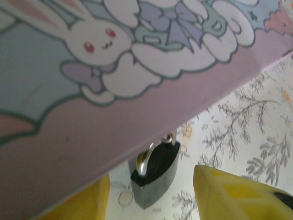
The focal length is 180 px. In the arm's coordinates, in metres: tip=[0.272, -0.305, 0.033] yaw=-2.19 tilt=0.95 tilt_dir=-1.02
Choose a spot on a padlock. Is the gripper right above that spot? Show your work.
Padlock: at (154, 171)
Spot straight below the gripper: (151, 175)
Gap right in the picture ≈ 0.001 m
Gap up in the picture ≈ 0.002 m
Picture right, in the arm's axes = (cos(yaw), sin(yaw)) = (cos(-2.19), sin(-2.19)) = (-0.580, -0.814)
Picture up, in the arm's axes = (-sin(yaw), cos(yaw)) = (0.814, -0.580)
Move = gap right × picture right + gap up × picture up = 0.001 × (-0.580, -0.814) + 0.002 × (0.814, -0.580) = (0.001, -0.002) m
Goal = tip + move = (0.272, -0.305) + (0.001, -0.002) = (0.273, -0.307) m
Distance to move = √(0.001² + (-0.002)²) = 0.002 m
Lined up (within 0.02 m)? 0.002 < 0.02, so yes
